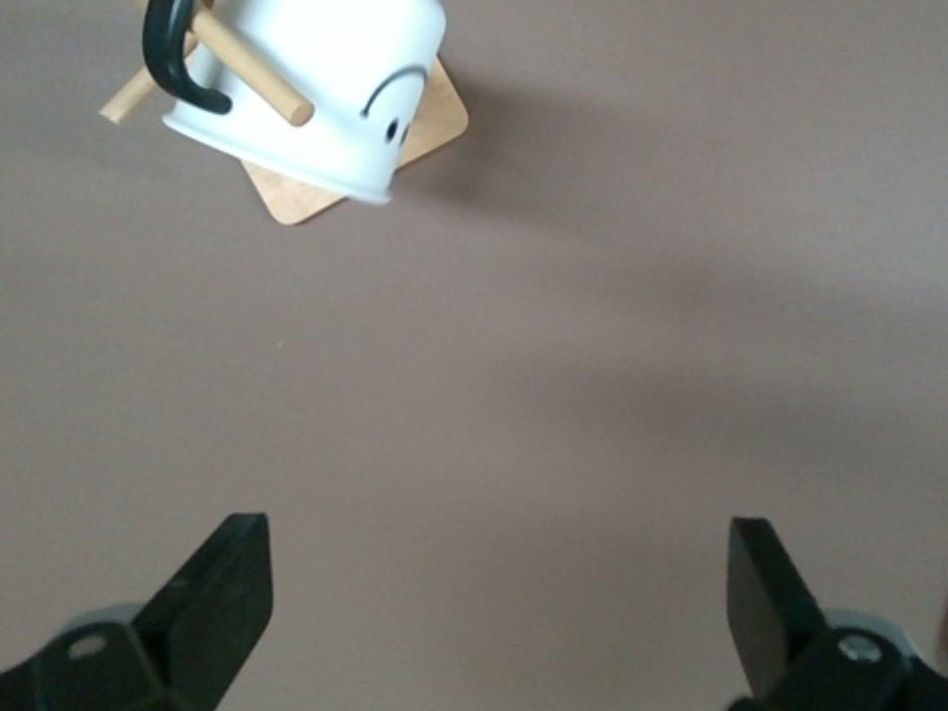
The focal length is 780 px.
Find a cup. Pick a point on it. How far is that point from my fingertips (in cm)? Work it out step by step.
Where the fingertips would meet: pixel (499, 559), depth: about 16.4 cm
Cup: pixel (338, 21), depth: about 28.8 cm
Forward = object depth - fingertip depth = 28.8 - 16.4 = 12.4 cm
Right of the fingertips: about -6.8 cm
Down from the fingertips: about -15.3 cm
Straight-line distance = sqrt(forward^2 + right^2 + down^2) = sqrt(12.4^2 + (-6.8)^2 + (-15.3)^2) = 20.8 cm
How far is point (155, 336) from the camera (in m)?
0.580
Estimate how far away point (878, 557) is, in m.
0.623
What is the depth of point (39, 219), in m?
0.569
